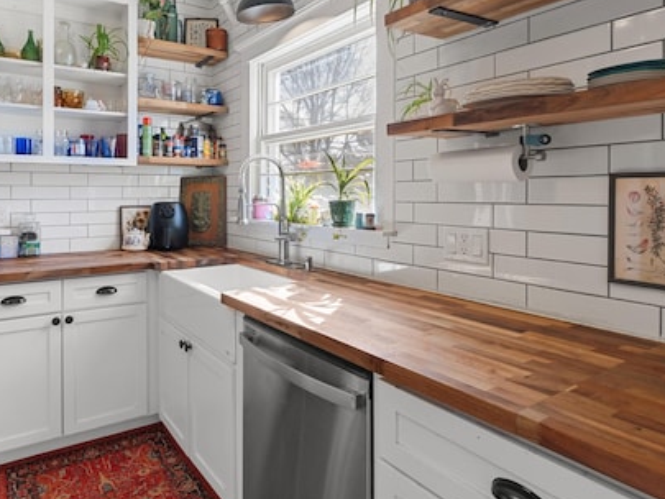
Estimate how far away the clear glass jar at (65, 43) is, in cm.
279.9
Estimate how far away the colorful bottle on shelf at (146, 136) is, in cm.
295.7
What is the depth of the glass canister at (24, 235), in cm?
271.9
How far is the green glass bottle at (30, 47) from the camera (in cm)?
265.8
